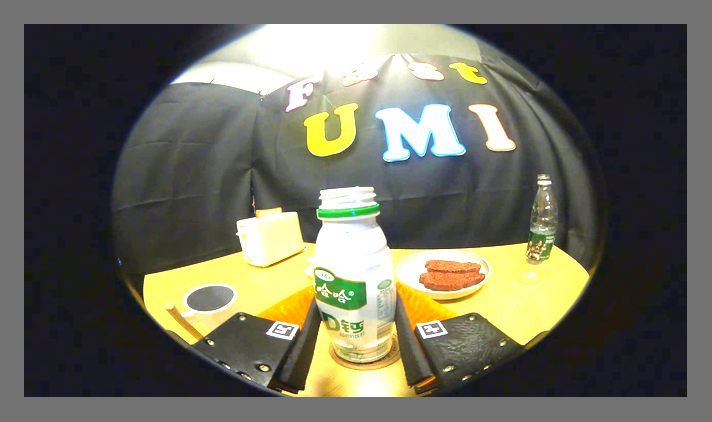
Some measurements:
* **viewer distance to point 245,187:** 930 mm
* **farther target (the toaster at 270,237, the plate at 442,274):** The toaster
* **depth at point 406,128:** 597 mm
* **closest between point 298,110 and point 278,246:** Point 278,246
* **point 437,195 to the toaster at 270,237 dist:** 620 mm
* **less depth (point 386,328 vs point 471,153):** Point 386,328
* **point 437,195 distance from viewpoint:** 603 mm
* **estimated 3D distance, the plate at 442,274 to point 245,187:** 1170 mm
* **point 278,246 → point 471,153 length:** 810 mm
